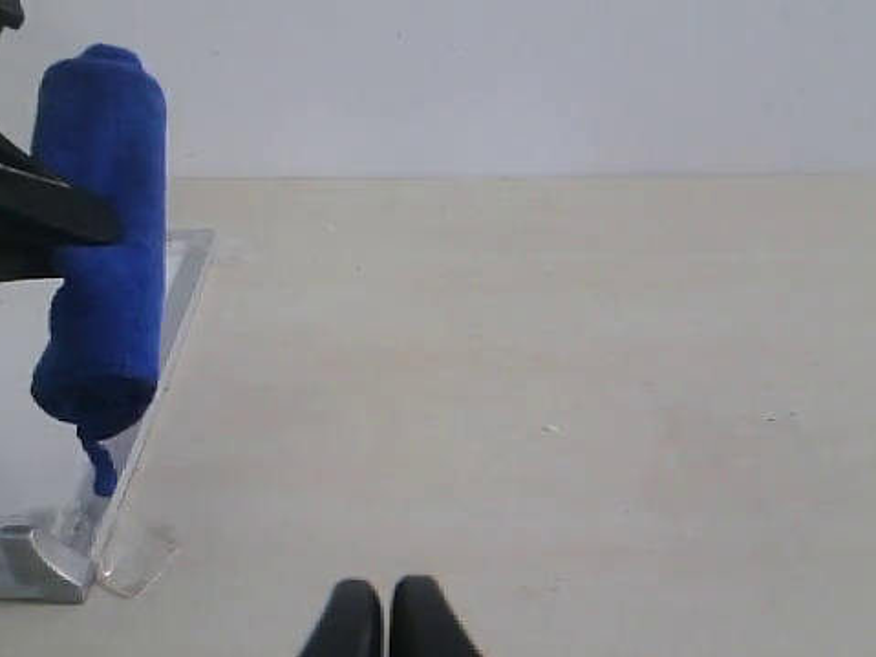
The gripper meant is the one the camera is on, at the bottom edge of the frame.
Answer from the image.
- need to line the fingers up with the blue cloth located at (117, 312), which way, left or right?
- left
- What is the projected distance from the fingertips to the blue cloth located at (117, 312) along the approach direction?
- 20.6 cm
